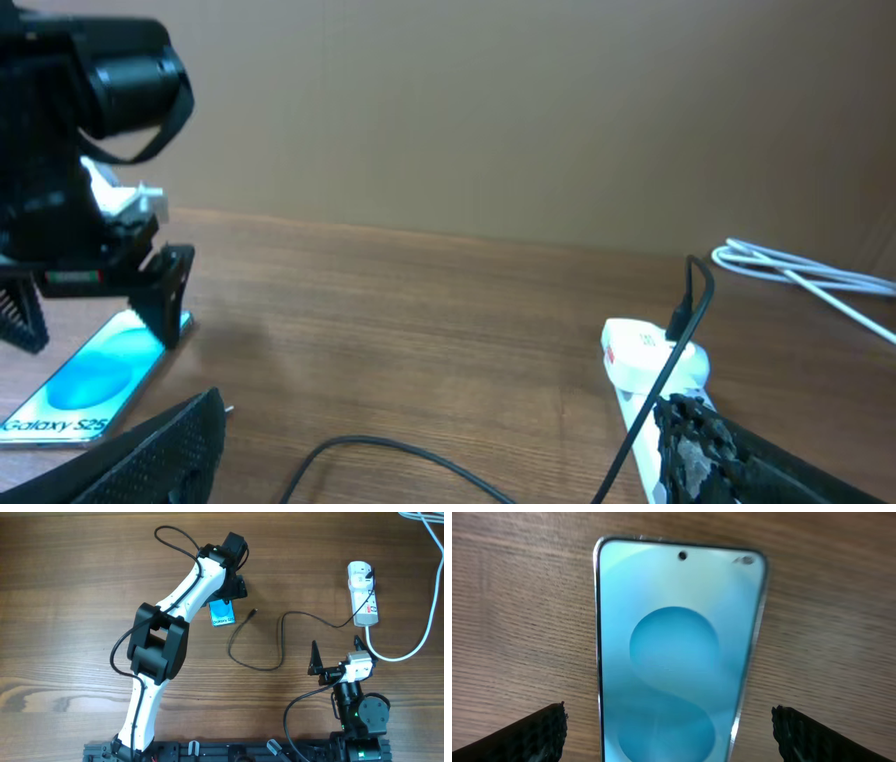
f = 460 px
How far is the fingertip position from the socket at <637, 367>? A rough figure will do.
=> 278 millimetres.
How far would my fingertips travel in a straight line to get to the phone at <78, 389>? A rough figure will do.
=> 358 millimetres.
